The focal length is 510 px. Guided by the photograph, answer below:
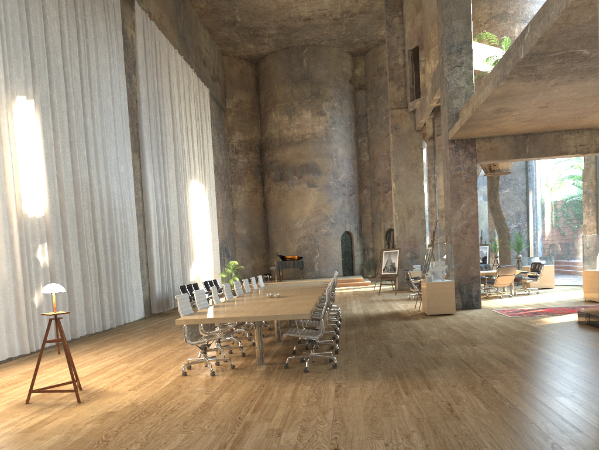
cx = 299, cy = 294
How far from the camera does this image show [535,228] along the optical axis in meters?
27.8

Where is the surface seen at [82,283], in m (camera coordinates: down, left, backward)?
(-0.23, 4.46, -10.56)

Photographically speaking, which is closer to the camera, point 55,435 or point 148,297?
point 55,435

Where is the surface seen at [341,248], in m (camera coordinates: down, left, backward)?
(-2.34, -2.11, -25.95)

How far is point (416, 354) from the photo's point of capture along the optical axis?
7.01 meters

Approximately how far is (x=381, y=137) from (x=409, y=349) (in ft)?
66.5

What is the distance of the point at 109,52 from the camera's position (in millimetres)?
12271

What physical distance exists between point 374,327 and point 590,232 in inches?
380

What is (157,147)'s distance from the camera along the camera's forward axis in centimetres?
1529

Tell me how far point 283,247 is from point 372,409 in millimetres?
21705

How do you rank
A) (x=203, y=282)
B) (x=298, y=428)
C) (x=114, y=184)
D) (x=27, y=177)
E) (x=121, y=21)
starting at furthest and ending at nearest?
(x=203, y=282), (x=121, y=21), (x=114, y=184), (x=27, y=177), (x=298, y=428)

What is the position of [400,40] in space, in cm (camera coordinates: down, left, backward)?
(-902, -358, -1825)

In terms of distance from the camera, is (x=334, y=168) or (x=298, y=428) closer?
(x=298, y=428)

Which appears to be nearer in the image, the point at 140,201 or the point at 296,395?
the point at 296,395

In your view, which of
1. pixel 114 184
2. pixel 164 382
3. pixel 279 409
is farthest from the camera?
pixel 114 184

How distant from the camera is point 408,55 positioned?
709 inches

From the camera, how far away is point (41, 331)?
9.06 metres

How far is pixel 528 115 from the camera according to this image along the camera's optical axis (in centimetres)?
981

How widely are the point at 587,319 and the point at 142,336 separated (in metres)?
8.25

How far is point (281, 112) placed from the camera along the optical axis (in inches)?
999

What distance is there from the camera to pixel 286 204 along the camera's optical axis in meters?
25.7

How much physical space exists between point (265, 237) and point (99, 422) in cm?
2292

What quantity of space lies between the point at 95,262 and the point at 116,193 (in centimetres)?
214
